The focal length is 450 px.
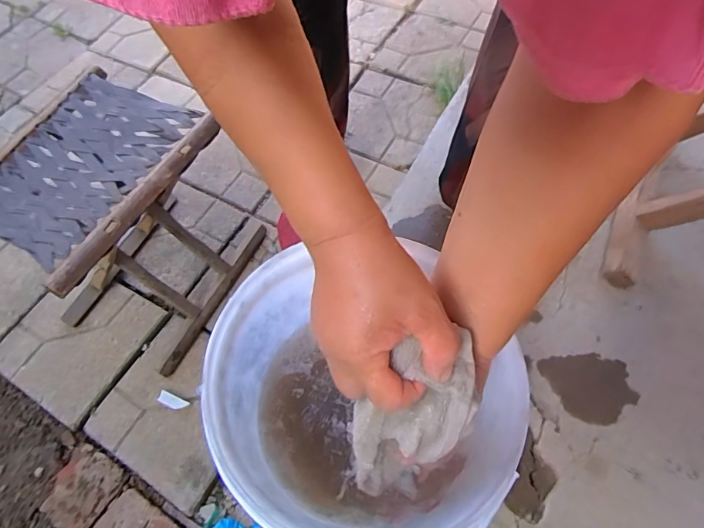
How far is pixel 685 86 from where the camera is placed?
0.516 feet

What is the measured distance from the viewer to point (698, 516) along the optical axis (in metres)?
0.412

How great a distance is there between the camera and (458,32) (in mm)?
1081

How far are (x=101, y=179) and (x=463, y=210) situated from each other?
460 millimetres

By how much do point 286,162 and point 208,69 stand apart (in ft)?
0.252

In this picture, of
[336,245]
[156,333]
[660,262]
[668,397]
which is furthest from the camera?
[156,333]

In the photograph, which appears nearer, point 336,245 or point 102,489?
point 336,245

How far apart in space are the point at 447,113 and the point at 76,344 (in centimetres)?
78.5

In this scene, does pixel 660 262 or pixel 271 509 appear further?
pixel 660 262

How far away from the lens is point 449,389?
1.015 feet

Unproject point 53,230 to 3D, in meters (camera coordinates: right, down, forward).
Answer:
(-0.351, -0.040, 0.506)

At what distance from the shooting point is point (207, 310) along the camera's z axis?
2.496ft

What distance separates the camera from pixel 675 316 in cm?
50.9

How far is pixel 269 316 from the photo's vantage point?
1.550ft

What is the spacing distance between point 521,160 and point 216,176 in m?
0.745

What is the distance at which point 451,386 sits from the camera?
0.309 meters

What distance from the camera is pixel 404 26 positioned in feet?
3.692

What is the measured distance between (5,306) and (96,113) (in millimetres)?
447

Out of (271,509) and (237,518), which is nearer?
(271,509)

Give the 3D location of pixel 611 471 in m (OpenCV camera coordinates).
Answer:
(0.238, 0.191, 0.431)

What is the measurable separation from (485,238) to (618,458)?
0.922 ft

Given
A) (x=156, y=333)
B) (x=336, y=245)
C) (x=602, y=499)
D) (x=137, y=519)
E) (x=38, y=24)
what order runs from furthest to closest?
(x=38, y=24) → (x=156, y=333) → (x=137, y=519) → (x=602, y=499) → (x=336, y=245)

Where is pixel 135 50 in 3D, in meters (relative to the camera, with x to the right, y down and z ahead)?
(-0.544, -0.535, 1.093)
